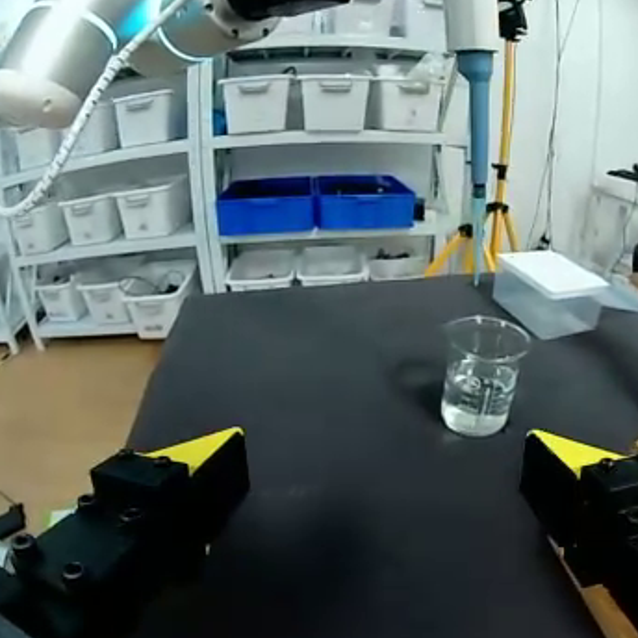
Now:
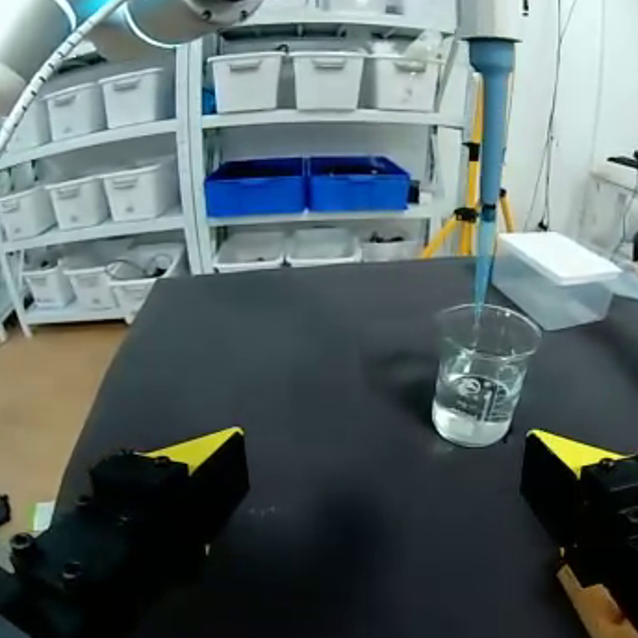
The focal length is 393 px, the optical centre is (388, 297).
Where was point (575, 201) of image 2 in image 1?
[577, 215]
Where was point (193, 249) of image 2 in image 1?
[205, 266]
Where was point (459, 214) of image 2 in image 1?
[462, 230]
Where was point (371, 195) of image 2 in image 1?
[378, 213]
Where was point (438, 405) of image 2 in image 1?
[446, 402]
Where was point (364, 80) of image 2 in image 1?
[370, 102]
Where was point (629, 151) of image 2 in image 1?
[629, 164]
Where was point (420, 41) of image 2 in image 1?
[423, 63]
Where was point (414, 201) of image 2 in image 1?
[419, 218]
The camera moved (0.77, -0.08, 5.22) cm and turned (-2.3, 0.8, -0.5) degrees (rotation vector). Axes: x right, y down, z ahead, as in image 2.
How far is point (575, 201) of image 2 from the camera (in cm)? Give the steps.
Match in image 1: (577, 215)
Lens distortion: too large to triangulate
Depth by eye ≈ 249.2 cm
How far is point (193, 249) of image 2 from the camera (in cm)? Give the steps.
Match in image 1: (205, 266)
Lens distortion: too large to triangulate
Depth by eye ≈ 154.2 cm
